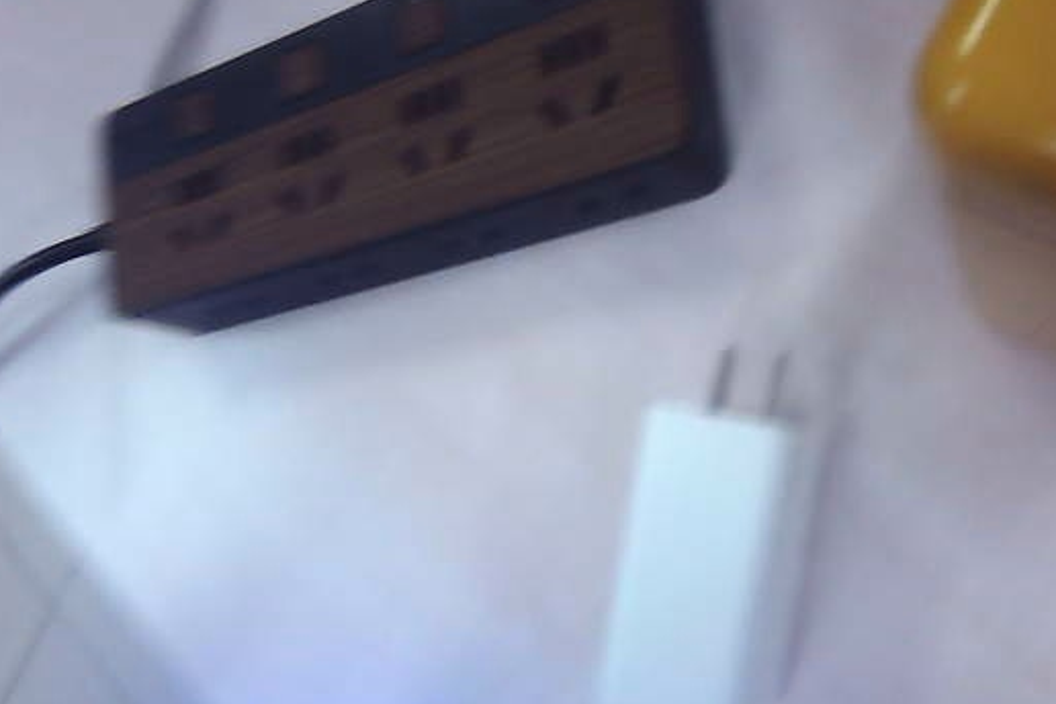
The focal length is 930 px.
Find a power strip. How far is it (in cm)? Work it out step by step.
Pixel: (520, 97)
Endpoints: (369, 0), (445, 264)
Apparent size = √((445 − 369)² + (264 − 0)²) = 275 px
Actual size ≈ 7.5 cm
Distance = focal length × actual size ÷ apparent size = 930 × 7.5 ÷ 275 = 25.4 cm
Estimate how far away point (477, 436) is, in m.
0.267
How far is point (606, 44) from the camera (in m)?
0.225
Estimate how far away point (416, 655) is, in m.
0.270
